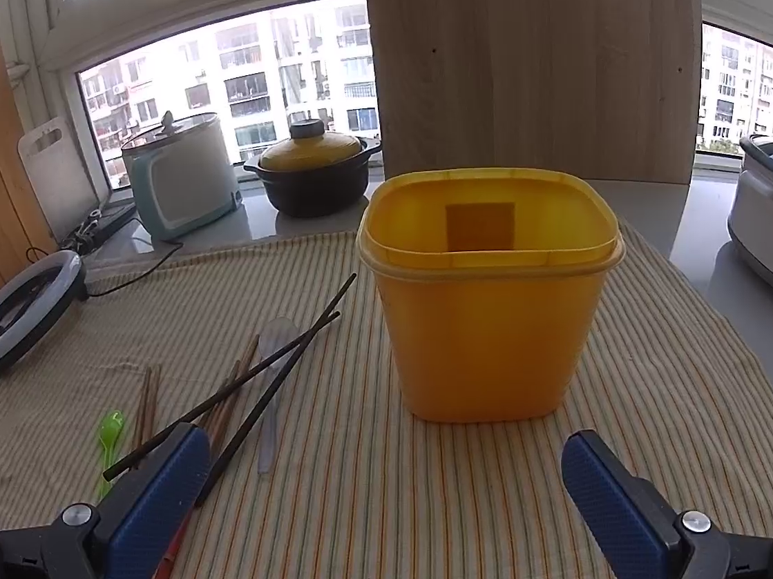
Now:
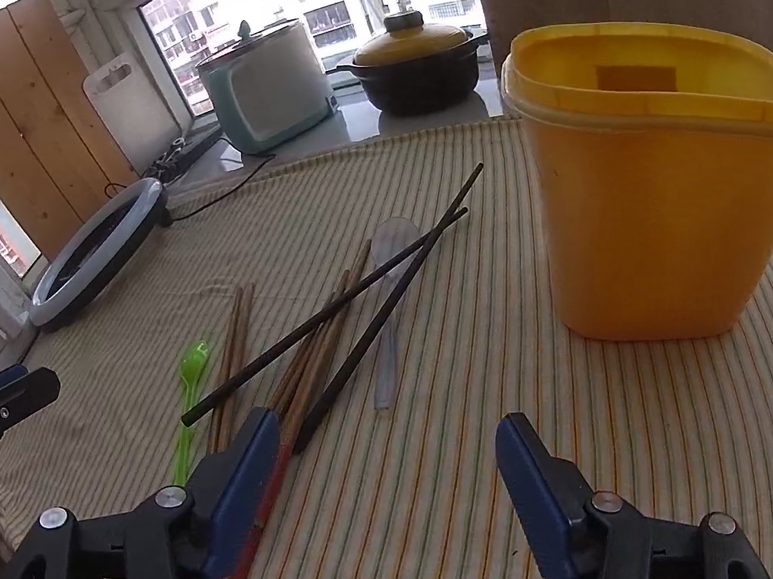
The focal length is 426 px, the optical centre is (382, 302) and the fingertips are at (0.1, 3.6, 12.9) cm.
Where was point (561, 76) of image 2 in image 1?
[412, 217]
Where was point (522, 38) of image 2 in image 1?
[382, 187]
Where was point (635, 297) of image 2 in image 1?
[458, 391]
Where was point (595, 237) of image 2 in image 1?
[419, 350]
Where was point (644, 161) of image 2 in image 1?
[454, 300]
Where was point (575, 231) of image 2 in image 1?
[408, 348]
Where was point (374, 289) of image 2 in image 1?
[259, 377]
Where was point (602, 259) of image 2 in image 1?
[426, 365]
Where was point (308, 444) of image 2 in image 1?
[206, 500]
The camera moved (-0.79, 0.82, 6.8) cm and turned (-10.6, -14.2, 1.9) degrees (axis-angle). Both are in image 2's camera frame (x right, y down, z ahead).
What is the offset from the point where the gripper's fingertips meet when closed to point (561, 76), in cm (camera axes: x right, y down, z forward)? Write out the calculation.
In image 1: (412, 217)
Lens distortion: too large to triangulate
Depth ≈ 19.1 cm
Right of the camera ≈ 9.6 cm
Down from the camera ≈ -12.2 cm
Offset = (right, down, depth) − fingertips = (9.6, -12.2, 19.1) − (0.1, 3.6, 12.9) = (9.5, -15.8, 6.2) cm
Between the fingers? no
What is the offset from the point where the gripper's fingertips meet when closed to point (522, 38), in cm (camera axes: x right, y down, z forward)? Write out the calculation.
In image 1: (382, 187)
Lens distortion: too large to triangulate
Depth ≈ 17.3 cm
Right of the camera ≈ 6.9 cm
Down from the camera ≈ -13.1 cm
Offset = (right, down, depth) − fingertips = (6.9, -13.1, 17.3) − (0.1, 3.6, 12.9) = (6.8, -16.7, 4.4) cm
Between the fingers? no
